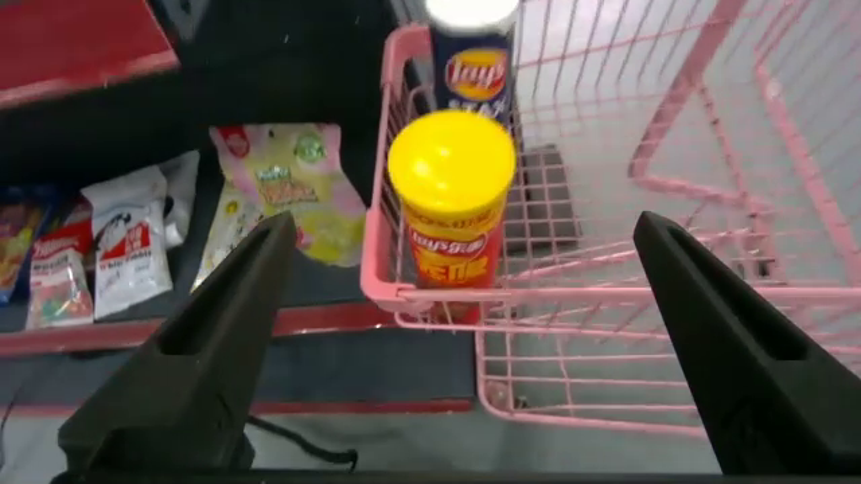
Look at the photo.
**Could a parallel gripper set to 4 cm close around the yellow-lidded can seen at (452, 153)? Reply YES or NO.**
NO.

**Which lies at a shorter distance from the camera: the blue can seen at (471, 28) or the yellow-lidded can seen at (452, 153)?**
yellow-lidded can

**How far would I have to move to get from the yellow-lidded can seen at (452, 153) to the blue can seen at (471, 28) in a straight line? Answer in cm. Digits only.**
12.8

